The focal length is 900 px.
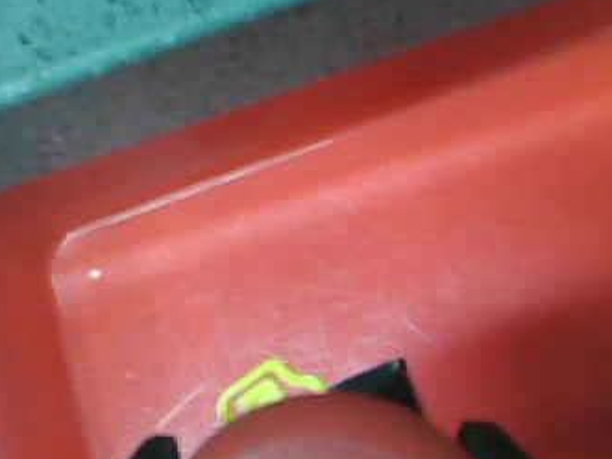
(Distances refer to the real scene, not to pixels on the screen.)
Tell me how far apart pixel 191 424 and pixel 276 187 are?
0.065 meters

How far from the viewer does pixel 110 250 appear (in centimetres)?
24.3

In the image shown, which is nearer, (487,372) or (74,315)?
(487,372)

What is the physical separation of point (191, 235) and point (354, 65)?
75mm

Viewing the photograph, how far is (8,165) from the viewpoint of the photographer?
0.188 m

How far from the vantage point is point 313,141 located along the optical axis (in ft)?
0.760

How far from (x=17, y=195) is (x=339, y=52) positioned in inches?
3.27

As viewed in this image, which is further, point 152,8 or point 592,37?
point 592,37

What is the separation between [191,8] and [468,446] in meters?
0.084

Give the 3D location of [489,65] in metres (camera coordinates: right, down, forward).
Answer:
(0.045, -0.040, 0.222)

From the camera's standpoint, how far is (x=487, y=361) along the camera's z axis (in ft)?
0.711

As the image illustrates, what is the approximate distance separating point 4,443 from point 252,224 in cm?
8.2

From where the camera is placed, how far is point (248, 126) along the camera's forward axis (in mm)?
206

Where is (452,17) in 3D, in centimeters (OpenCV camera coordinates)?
(2.8, -4.1, 17.6)

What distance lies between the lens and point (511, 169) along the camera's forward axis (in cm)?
22.4

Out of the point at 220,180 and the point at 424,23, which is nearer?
the point at 424,23

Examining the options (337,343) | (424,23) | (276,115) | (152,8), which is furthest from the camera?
(337,343)

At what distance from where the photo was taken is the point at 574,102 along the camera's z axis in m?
0.223

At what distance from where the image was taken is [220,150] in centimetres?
21.8

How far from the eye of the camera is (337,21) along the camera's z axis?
16.3 cm

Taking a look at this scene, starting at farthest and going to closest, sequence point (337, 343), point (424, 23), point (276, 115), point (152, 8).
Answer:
point (337, 343) > point (276, 115) > point (424, 23) > point (152, 8)

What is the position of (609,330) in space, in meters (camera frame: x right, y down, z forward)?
(0.071, 0.024, 0.212)
